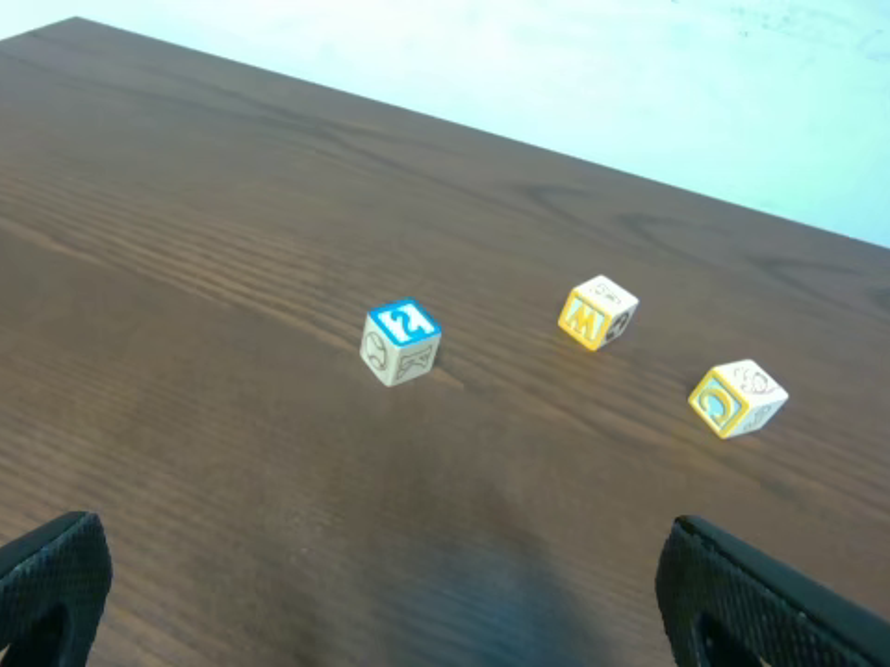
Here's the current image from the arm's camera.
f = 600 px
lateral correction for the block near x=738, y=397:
Right
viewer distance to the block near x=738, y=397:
0.31 meters
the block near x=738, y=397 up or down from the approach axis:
Down
